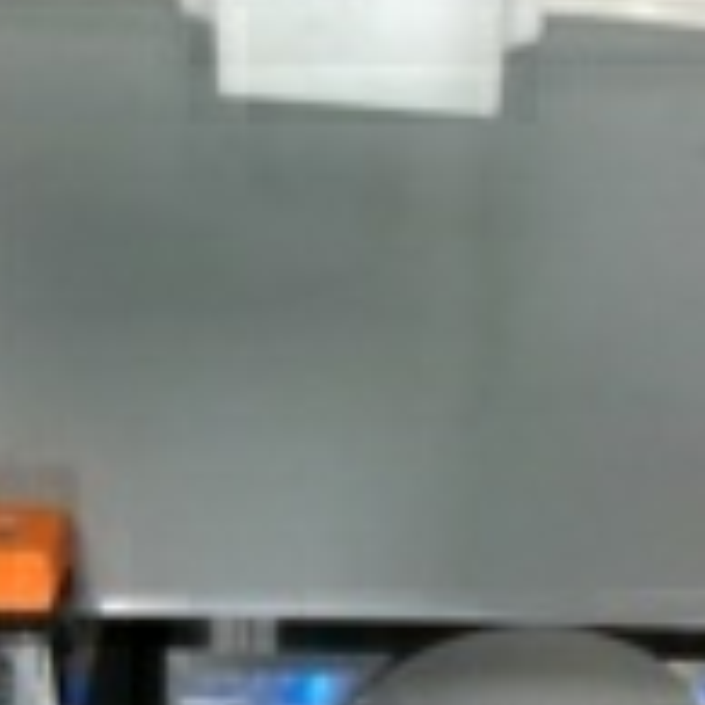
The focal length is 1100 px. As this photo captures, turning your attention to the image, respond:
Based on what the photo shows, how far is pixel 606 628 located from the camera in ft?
1.206

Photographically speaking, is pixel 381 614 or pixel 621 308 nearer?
pixel 621 308

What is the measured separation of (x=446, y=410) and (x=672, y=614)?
72mm

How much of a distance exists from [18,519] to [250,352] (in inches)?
2.36

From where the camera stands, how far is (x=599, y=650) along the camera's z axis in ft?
1.177

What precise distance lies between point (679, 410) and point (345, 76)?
0.100 meters

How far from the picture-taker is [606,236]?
20.6 centimetres

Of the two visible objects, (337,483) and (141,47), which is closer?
(141,47)

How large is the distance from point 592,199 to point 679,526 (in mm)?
75

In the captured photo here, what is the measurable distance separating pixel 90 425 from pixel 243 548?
1.63 inches

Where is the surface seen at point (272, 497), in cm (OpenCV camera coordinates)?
(-1.6, 3.0, 22.7)

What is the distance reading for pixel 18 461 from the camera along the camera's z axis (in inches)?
8.79

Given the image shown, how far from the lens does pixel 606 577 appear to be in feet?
0.775

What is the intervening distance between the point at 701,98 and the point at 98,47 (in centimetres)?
10.6

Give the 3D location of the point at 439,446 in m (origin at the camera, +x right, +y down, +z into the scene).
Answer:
(0.018, 0.019, 0.222)

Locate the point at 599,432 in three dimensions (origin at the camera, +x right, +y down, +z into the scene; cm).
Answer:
(5.0, 1.6, 22.2)

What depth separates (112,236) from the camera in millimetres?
205

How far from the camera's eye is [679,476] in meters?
0.226

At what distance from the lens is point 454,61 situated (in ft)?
0.547

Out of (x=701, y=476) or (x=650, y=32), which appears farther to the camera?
(x=701, y=476)

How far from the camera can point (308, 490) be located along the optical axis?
0.226 metres
